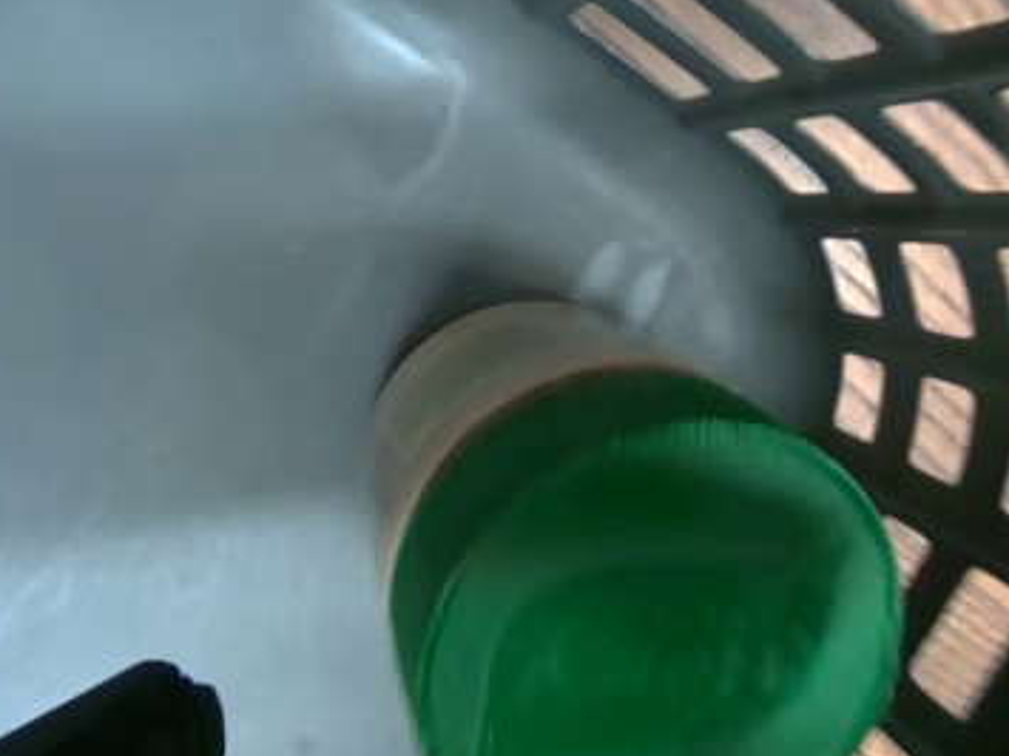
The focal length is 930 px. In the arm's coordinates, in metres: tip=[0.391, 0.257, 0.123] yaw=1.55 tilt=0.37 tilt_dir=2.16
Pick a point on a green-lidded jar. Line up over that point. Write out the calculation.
Green-lidded jar: pixel (643, 589)
Where the gripper would land: (564, 656)
Gap right in the image ≈ 0.009 m
Gap up in the image ≈ 0.007 m
Image right, in the arm's axes = (cos(yaw), sin(yaw)) = (cos(1.55), sin(1.55)) = (0.021, 1.000)
Image up, in the arm's axes = (-sin(yaw), cos(yaw)) = (-1.000, 0.021)
Move = gap right * image right + gap up * image up = 0.009 * (0.021, 1.000) + 0.007 * (-1.000, 0.021) = (-0.007, 0.009) m
Goal = tip + move = (0.391, 0.257) + (-0.007, 0.009) = (0.384, 0.266) m
Distance to move = sqrt((-0.007)^2 + 0.009^2) = 0.011 m
Lined up before the move (within 0.02 m)? 0.011 < 0.02, so yes
